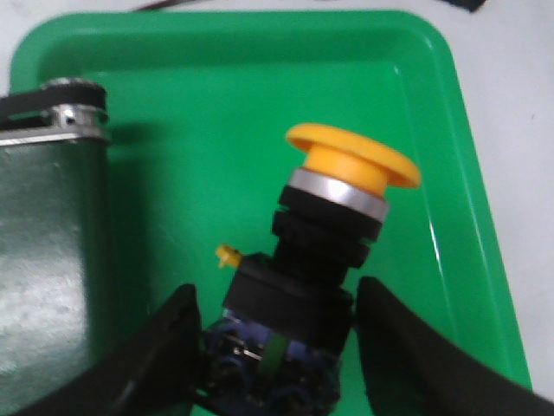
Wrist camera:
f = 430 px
If you stretched a string from point (179, 122) straight to the green tray located at (216, 95), how long would it be? I need it in centimetres. Return JSON.
=> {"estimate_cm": 3.0}
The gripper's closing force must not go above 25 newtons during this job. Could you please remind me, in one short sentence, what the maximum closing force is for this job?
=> The maximum closing force is 25 newtons.
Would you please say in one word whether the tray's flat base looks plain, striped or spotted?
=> Plain
I want to know how far point (383, 353) is from the camera. I need it in centimetres. Return JSON.
=> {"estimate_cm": 9.1}
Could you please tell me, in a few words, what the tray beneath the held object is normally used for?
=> Holding or carrying items
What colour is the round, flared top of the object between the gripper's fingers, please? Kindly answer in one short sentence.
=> The flared top is orange.
Is the green tray located at (216, 95) nearer than 60 centimetres to the camera or not? Return JSON.
=> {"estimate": true}
